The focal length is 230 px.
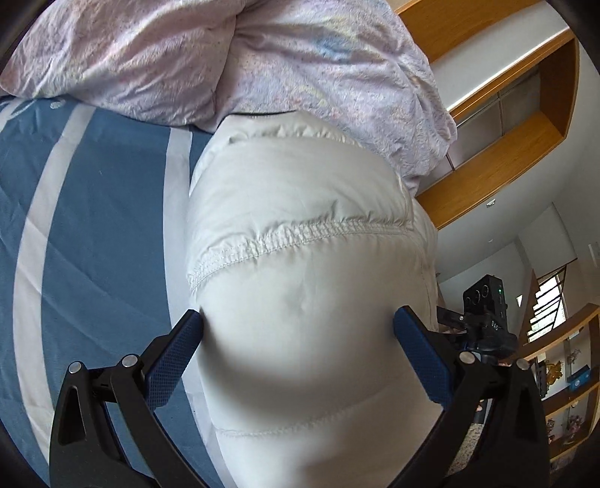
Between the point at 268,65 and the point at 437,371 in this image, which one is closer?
the point at 437,371

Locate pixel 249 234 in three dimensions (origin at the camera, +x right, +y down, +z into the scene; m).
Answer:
(-0.025, -0.004, 0.114)

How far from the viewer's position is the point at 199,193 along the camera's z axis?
14.1 centimetres

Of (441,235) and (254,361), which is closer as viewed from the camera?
(254,361)

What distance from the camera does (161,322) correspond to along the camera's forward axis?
5.31 inches

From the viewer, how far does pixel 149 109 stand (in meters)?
0.179

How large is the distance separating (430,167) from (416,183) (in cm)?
5.8

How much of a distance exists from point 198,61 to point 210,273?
0.720 ft

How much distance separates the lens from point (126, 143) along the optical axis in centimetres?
16.6

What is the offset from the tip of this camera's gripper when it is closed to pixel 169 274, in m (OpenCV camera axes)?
(-0.100, -0.011, 0.025)

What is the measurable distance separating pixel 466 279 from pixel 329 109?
162.40 inches

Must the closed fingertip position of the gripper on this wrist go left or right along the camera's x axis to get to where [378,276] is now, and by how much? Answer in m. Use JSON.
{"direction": "right", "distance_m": 0.042}

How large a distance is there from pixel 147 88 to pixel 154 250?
0.165 meters

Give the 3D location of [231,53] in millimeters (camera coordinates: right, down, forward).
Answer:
(-84, -233, 203)

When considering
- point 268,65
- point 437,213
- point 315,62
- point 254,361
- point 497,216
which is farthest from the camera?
point 497,216

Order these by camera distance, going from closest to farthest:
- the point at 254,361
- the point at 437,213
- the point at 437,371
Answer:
the point at 437,371, the point at 254,361, the point at 437,213

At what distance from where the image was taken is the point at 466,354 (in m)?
0.062

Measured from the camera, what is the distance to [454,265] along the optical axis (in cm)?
262.9

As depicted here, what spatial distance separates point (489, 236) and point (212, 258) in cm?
280.8

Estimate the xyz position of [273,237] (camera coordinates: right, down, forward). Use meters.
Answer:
(-0.013, -0.003, 0.112)

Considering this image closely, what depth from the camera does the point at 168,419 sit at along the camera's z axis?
0.330 feet

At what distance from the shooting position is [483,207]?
121.1cm

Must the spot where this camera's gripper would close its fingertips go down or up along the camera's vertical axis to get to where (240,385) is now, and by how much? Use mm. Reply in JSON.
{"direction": "down", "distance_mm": 31}

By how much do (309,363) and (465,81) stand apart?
736 millimetres

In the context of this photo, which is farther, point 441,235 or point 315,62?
point 441,235

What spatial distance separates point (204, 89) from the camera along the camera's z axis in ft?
0.650

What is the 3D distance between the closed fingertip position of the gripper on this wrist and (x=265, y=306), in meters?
0.033
